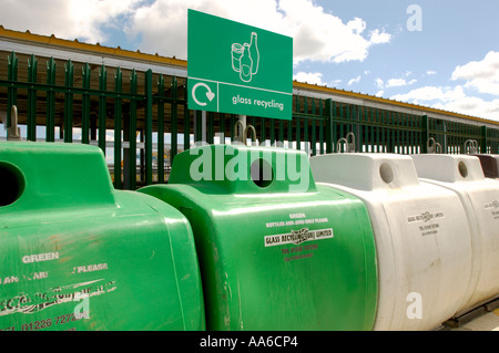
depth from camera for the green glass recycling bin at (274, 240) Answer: The depth is 272 cm.
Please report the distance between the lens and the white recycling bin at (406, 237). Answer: Somewhere near 324 cm.
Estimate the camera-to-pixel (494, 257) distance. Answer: It's roughly 400 cm from the lens.
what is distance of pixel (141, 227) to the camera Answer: Pixel (141, 227) sits about 241 cm away.
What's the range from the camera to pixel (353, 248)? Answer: 300 cm or so.
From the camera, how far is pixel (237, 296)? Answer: Around 255 cm.
